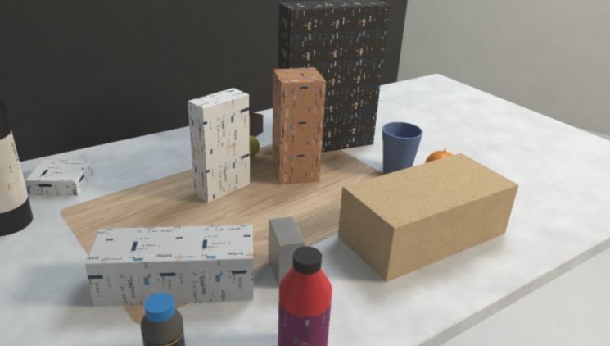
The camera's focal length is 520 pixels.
What's the distance from my viewpoint to the box at (341,61)?
~38.2 inches
What's the camera's distance to the point at (110,217)?
~32.4 inches
Camera distance of the point at (391,114)?
~48.9 inches
dist the point at (523,207) to the box at (341,61)?
~16.3 inches
how far apart the point at (604,311) and the point at (110,217)
~69.8 inches
What's the range from the camera to the point at (77,95)?
~44.9 inches
